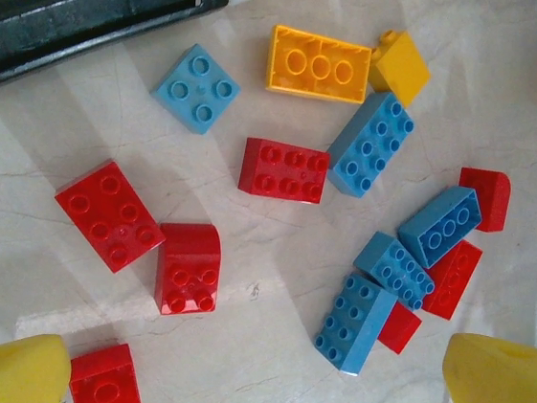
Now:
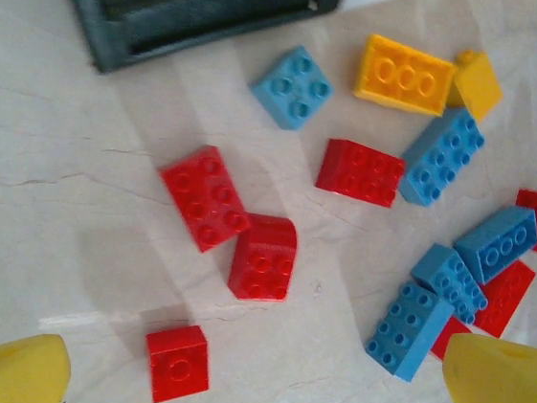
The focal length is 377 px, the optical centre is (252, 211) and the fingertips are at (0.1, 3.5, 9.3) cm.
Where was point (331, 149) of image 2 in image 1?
[249, 149]
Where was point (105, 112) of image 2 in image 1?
out of view
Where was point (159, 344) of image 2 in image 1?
[83, 369]
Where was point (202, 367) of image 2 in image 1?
[131, 387]
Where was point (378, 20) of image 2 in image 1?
[287, 6]
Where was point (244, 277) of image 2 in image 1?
[166, 291]
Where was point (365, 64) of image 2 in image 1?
[272, 57]
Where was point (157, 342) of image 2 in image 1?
[80, 367]
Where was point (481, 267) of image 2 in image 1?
[423, 252]
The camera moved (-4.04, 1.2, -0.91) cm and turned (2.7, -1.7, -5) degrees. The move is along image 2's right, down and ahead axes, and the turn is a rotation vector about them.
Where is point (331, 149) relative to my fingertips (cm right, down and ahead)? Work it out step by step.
Same point in image 1: (249, 149)
Lens distortion: small
With the camera's turn undone = (249, 149) rotated by (-2.7, 1.7, 5) degrees = (265, 168)
Parallax in x = 265 - 331 = -66 px
Pixels from centre = 265 - 252 = 13 px
Depth = (focal length · move right - pixels from centre · move ahead) / parallax = (377 · (-4.04) - 13 · (-0.91)) / (-66) = (-1523.08 - (-11.83)) / (-66) = -1511.25 / (-66) = 22.9 cm
Right of the camera = (x - centre x) · depth / focal length = (331 - 252) · 22.9 / 377 = 4.8 cm
Down from the camera = (y - centre y) · depth / focal length = (149 - 211) · 22.9 / 377 = -3.8 cm
Offset = (right, down, depth) - fingertips = (4.8, -3.8, 22.9) - (0.1, 3.5, 9.3) = (4.7, -7.3, 13.6) cm
Would the fingertips close on that exact spot? no
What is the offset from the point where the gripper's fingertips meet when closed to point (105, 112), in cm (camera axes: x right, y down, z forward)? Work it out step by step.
Same point in image 1: out of view, so can't triangulate
Depth by eye ≈ 18.4 cm
Right of the camera = (x - centre x) · depth / focal length = (105 - 252) · 18.4 / 377 = -7.2 cm
Down from the camera = (y - centre y) · depth / focal length = (112 - 211) · 18.4 / 377 = -4.8 cm
Offset = (right, down, depth) - fingertips = (-7.2, -4.8, 18.4) - (0.1, 3.5, 9.3) = (-7.3, -8.3, 9.1) cm
Would the fingertips close on that exact spot? no
